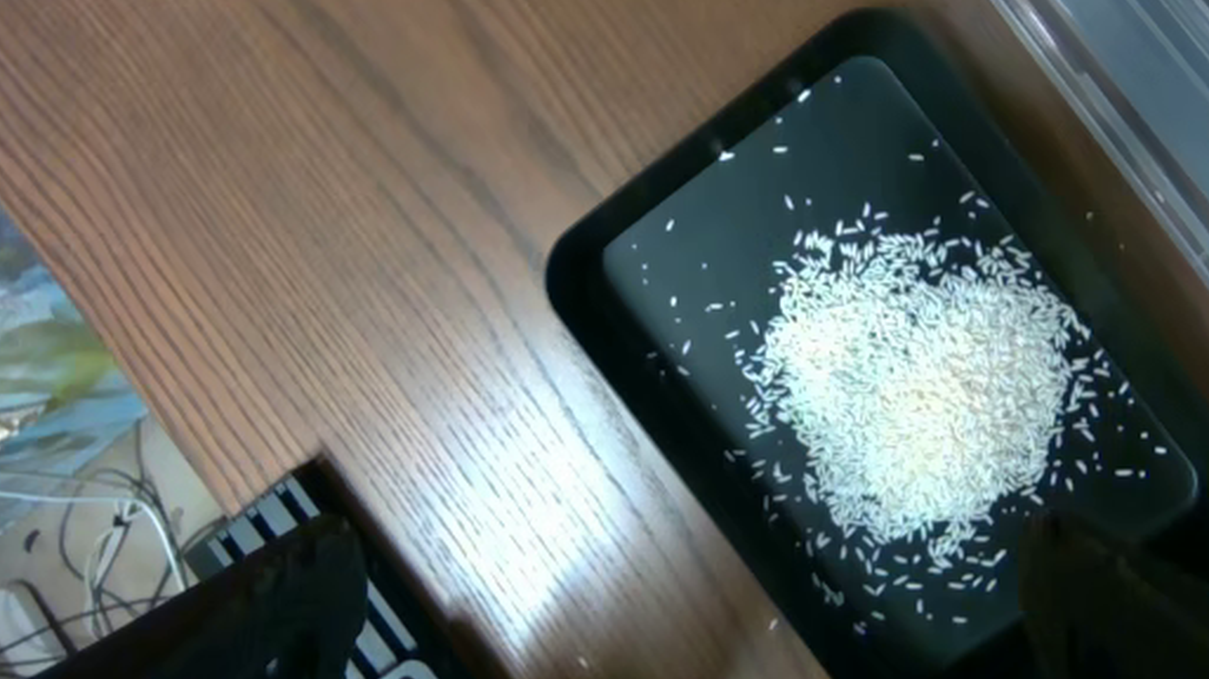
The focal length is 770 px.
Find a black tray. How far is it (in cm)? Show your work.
Pixel: (632, 258)
Edges: (725, 534), (1094, 257)
Size in the image = √((1094 − 725)² + (534 − 257)²) = 461 px
Physical size ≈ 20.5 cm
Distance = focal length × physical size ÷ size in the image = 770 × 20.5 ÷ 461 = 34.2 cm
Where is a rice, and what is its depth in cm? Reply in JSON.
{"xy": [927, 387], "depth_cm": 34.4}
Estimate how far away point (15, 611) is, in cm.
127.8
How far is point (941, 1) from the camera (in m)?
0.338
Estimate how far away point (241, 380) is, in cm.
39.1
